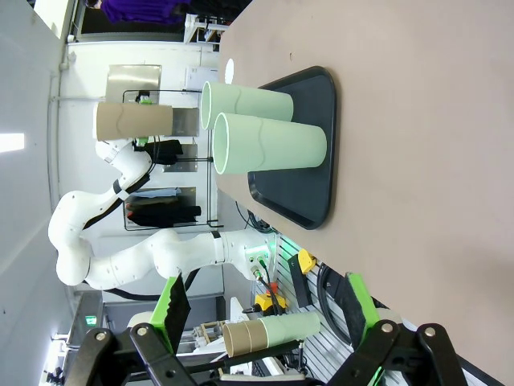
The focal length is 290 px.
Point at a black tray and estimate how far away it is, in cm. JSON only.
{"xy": [299, 193], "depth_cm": 51.4}
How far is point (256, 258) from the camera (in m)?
0.952
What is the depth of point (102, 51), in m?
3.443
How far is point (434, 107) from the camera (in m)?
0.249
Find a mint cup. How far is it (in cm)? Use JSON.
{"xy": [220, 96], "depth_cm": 45.1}
